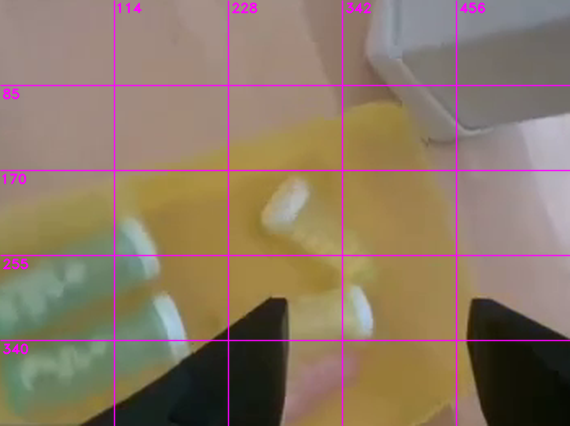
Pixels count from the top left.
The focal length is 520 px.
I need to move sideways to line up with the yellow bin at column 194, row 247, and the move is 70 mm to the left.
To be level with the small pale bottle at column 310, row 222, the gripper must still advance 172 mm.
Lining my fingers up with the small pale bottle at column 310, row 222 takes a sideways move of 16 mm to the left.
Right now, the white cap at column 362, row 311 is 161 mm from the gripper tips.
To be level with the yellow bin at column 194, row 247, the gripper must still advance 135 mm.
